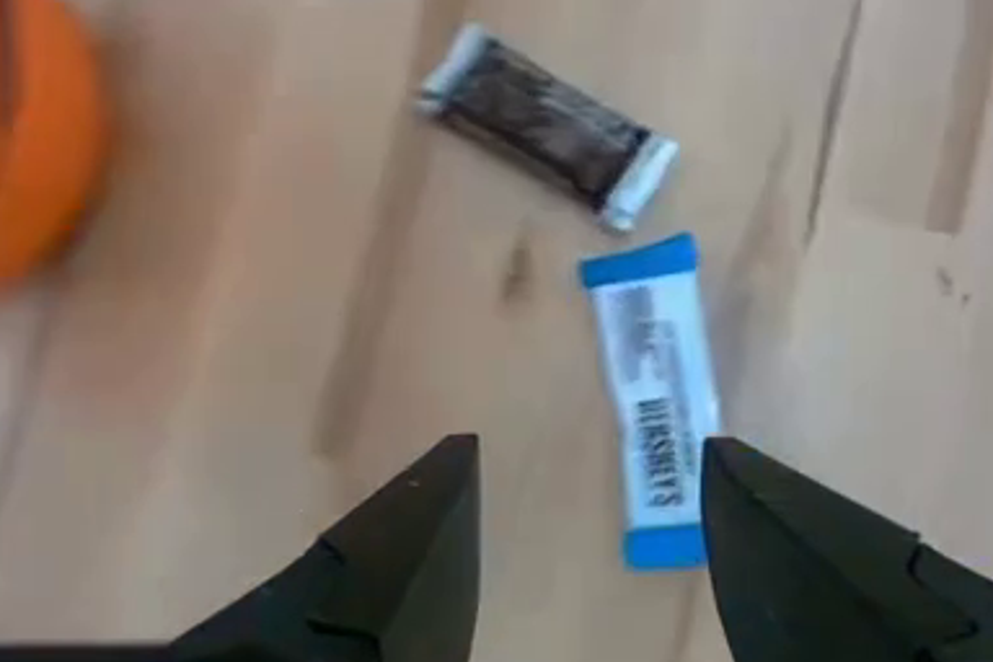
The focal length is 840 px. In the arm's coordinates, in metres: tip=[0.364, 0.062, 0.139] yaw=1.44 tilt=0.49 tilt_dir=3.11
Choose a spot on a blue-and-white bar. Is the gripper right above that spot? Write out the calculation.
Blue-and-white bar: pixel (652, 399)
Going straight down, the gripper lands at: (576, 458)
Error right in the picture ≈ 0.022 m
Error up in the picture ≈ 0.017 m
Picture right, in the arm's axes = (cos(yaw), sin(yaw)) = (cos(1.44), sin(1.44)) = (0.130, 0.991)
Picture up, in the arm's axes = (-sin(yaw), cos(yaw)) = (-0.991, 0.130)
Move = error right · picture right + error up · picture up = 0.022 · (0.130, 0.991) + 0.017 · (-0.991, 0.130) = (-0.014, 0.024) m
New position = tip + move = (0.364, 0.062) + (-0.014, 0.024) = (0.350, 0.086) m
Length of the move = √((-0.014)² + 0.024²) = 0.028 m
Lined up (within 0.02 m)? 0.028 ≥ 0.02, so no
